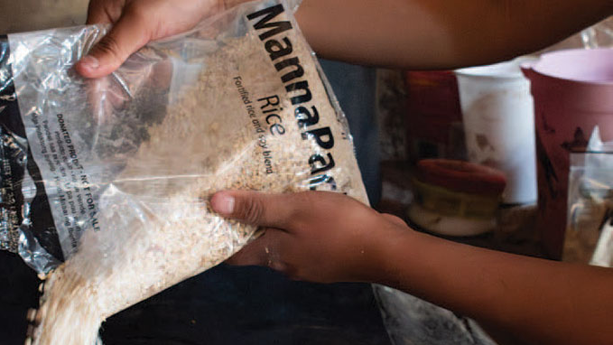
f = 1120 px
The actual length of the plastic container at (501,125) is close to 0.16 m.
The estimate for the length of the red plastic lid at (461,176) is 0.10 m.
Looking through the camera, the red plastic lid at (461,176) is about 1.24 m away.
